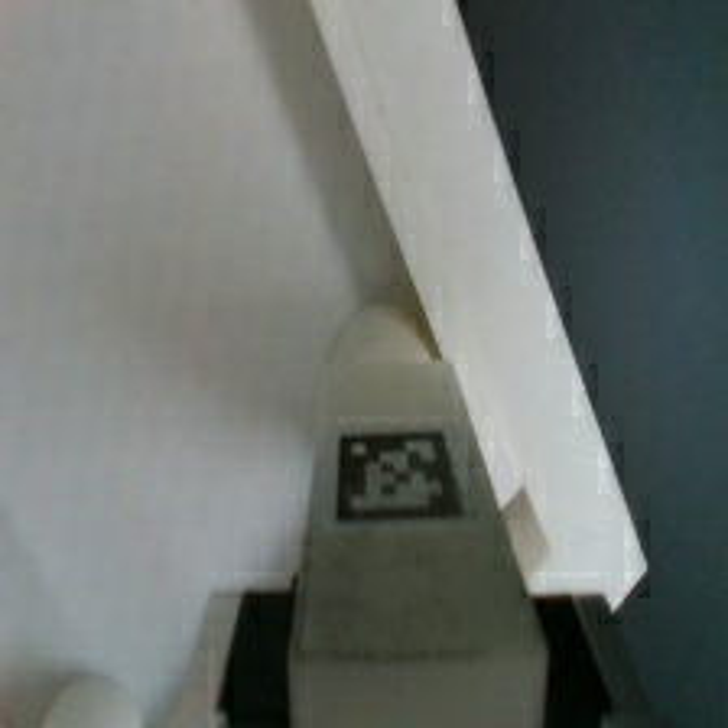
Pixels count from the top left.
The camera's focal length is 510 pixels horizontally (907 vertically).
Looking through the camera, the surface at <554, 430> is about 13 cm away.
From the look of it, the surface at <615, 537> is 14 cm from the camera.
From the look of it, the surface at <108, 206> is 14 cm from the camera.
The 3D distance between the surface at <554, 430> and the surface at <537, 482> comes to 1 cm.
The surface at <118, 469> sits 16 cm from the camera.
